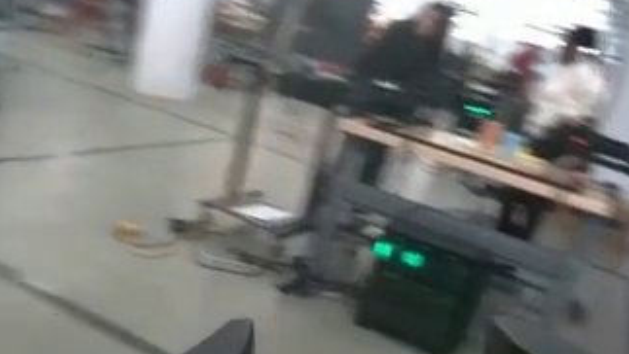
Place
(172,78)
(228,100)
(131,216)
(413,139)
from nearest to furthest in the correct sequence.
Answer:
(413,139) < (131,216) < (172,78) < (228,100)

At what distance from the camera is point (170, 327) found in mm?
2419

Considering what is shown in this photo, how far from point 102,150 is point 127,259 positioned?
1.785 m

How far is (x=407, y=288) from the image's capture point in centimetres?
279.4

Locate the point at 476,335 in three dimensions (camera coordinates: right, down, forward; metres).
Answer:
(0.797, 0.784, 3.066)

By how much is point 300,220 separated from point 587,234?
150.9 centimetres

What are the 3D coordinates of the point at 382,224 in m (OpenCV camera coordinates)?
(0.311, 0.222, 2.890)

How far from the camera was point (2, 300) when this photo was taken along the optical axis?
7.576ft

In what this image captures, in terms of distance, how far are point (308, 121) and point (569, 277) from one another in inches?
131.07

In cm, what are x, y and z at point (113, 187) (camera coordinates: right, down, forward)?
(-121.5, 6.9, 382.2)

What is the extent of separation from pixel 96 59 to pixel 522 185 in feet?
15.357

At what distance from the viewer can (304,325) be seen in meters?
2.717

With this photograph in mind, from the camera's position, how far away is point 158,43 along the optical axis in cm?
573.7

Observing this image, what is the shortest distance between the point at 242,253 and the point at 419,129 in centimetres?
112.3

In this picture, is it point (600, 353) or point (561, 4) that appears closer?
point (600, 353)

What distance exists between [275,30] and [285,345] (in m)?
1.695

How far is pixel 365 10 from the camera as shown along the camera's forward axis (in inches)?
125.54

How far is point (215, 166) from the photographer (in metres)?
4.755

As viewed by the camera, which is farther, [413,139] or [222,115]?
[222,115]

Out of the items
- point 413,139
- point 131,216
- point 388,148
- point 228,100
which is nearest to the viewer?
point 413,139

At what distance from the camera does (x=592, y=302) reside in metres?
3.998

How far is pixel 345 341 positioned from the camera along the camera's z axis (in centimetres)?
266.9

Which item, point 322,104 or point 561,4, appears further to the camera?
point 561,4
